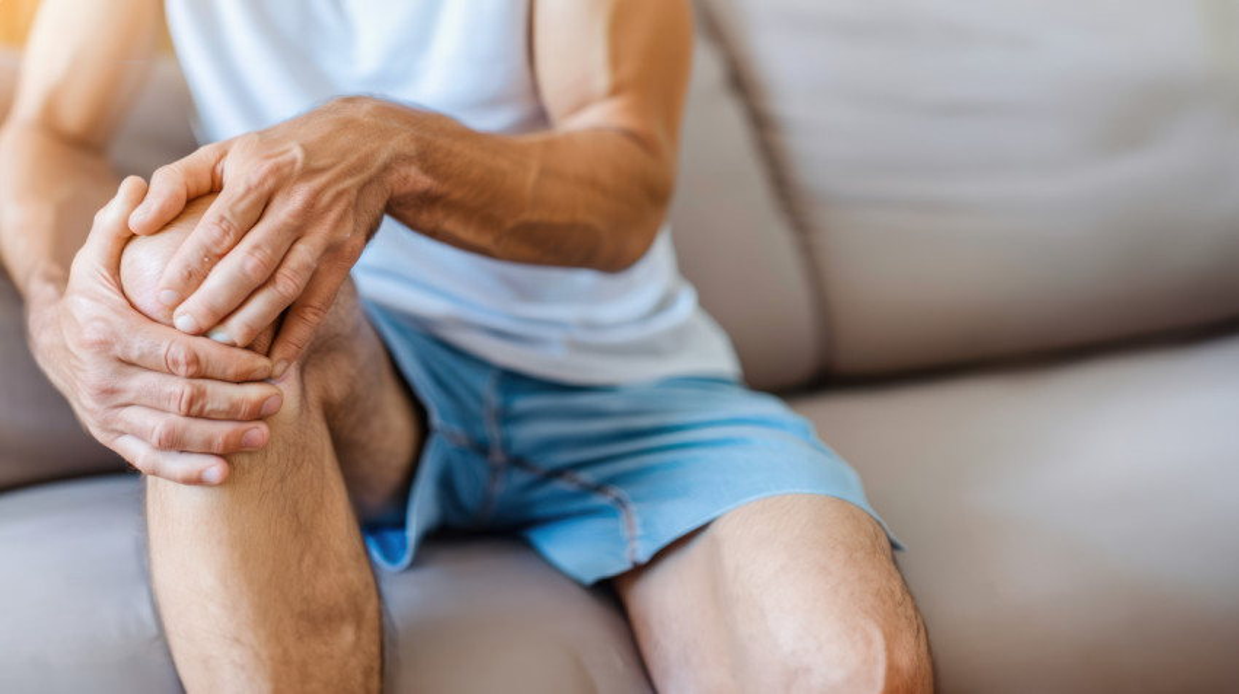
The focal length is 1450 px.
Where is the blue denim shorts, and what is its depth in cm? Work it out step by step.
Location: (592, 458)
Endpoints: (426, 449), (859, 480)
Size in the image = sqrt((859 - 426)**2 + (480 - 449)**2) = 434 px
Real size ~ 40.0 cm
Depth = focal length * real size / size in the image = 1450 * 40.0 / 434 = 133.6 cm
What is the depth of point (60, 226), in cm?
122.7
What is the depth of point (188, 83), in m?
1.286
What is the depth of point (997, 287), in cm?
176.1
